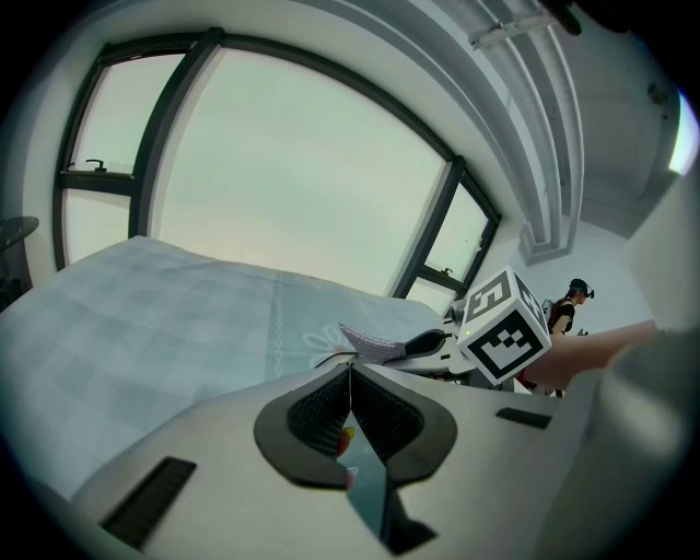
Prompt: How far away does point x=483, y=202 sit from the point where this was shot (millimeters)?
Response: approximately 1158mm

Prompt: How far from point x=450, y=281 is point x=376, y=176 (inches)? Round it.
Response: approximately 46in

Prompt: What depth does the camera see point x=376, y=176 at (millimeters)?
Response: approximately 871mm

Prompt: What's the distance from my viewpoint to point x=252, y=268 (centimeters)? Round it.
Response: approximately 50cm

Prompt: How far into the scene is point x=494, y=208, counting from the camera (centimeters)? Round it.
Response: approximately 125cm

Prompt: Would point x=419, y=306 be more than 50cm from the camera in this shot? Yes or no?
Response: yes

